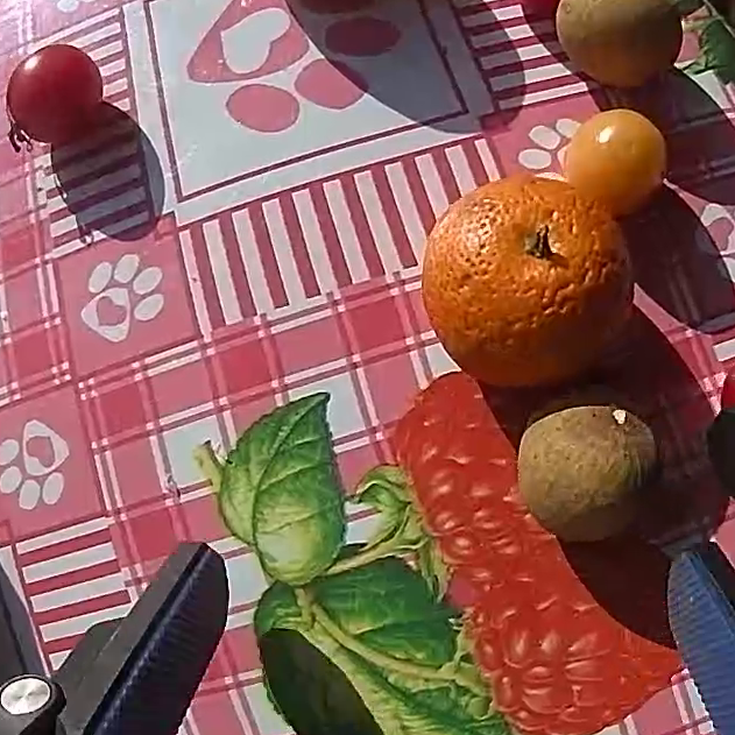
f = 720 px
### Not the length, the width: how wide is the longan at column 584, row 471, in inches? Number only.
1.0

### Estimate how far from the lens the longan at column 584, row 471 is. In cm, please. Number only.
11.6

